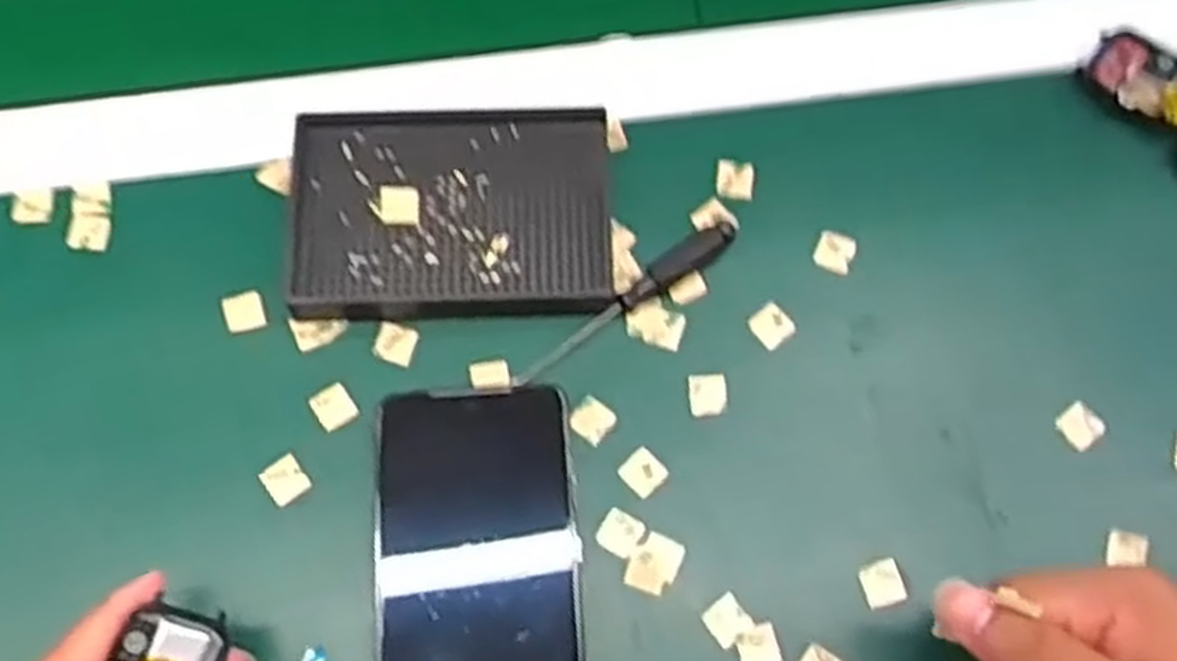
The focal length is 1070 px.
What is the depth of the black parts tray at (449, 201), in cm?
46.6
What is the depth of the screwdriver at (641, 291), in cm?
45.5
